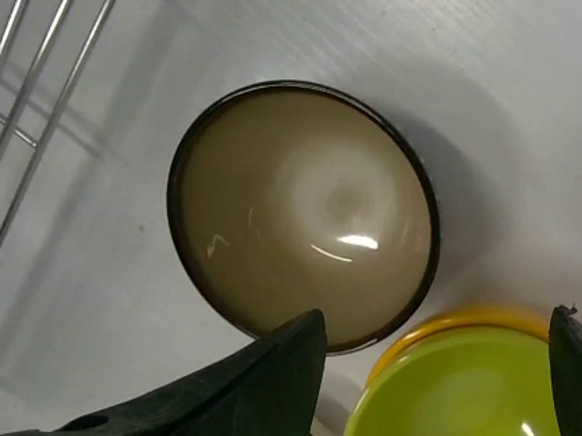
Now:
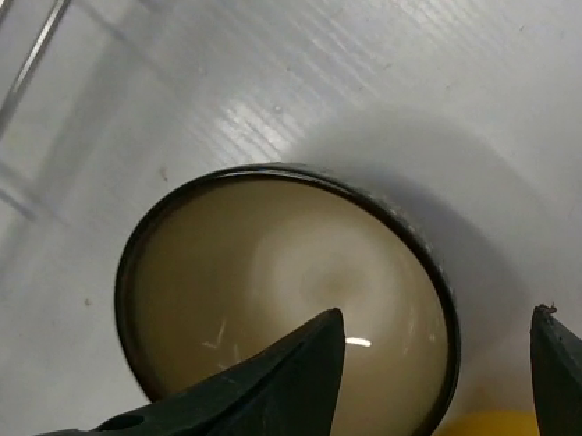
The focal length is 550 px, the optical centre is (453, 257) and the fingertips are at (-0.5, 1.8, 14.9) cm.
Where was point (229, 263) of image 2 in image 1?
[259, 175]
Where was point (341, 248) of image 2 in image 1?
[350, 168]
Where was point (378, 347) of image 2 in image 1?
[376, 250]
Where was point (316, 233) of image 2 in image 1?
[330, 155]
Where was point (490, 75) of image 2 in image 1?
[468, 17]
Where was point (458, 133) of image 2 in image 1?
[444, 67]
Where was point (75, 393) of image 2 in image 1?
[136, 304]
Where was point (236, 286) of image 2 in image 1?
[264, 196]
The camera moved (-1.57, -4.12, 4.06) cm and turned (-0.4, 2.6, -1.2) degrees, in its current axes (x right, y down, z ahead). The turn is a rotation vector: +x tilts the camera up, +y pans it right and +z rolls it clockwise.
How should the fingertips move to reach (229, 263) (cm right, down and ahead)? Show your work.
Same point in image 1: (259, 175)
Lens distortion: small
Corrected for the turn = (259, 175) rotated by (0.4, -2.6, 1.2) degrees = (232, 165)
Disparity in y = 165 - 263 = -98 px
Pixels from centre = 165 - 257 = -92 px
Depth = (focal length * move down - pixels from centre * move ahead) / disparity = (550 * (-4.12) - (-92) * 4.06) / (-98) = (-2266 - (-373.52)) / (-98) = -1892.48 / (-98) = 19.3 cm
Right of the camera = (x - centre x) * depth / focal length = (229 - 453) * 19.3 / 550 = -7.9 cm
Down from the camera = (y - centre y) * depth / focal length = (263 - 257) * 19.3 / 550 = 0.2 cm
From the fingertips = (right, down, depth) - fingertips = (-7.9, 0.2, 19.3) - (-0.5, 1.8, 14.9) = (-7.4, -1.6, 4.4) cm
Between the fingers? no
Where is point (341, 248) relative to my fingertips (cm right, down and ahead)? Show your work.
Same point in image 1: (350, 168)
Lens distortion: small
Corrected for the turn = (350, 168) rotated by (0.4, -2.6, 1.2) degrees = (326, 161)
Disparity in y = 161 - 248 = -87 px
Pixels from centre = 161 - 257 = -96 px
Depth = (focal length * move down - pixels from centre * move ahead) / disparity = (550 * (-4.12) - (-96) * 4.06) / (-87) = (-2266 - (-389.76)) / (-87) = -1876.24 / (-87) = 21.6 cm
Right of the camera = (x - centre x) * depth / focal length = (341 - 453) * 21.6 / 550 = -4.4 cm
Down from the camera = (y - centre y) * depth / focal length = (248 - 257) * 21.6 / 550 = -0.4 cm
From the fingertips = (right, down, depth) - fingertips = (-4.4, -0.4, 21.6) - (-0.5, 1.8, 14.9) = (-3.9, -2.2, 6.7) cm
Between the fingers? no
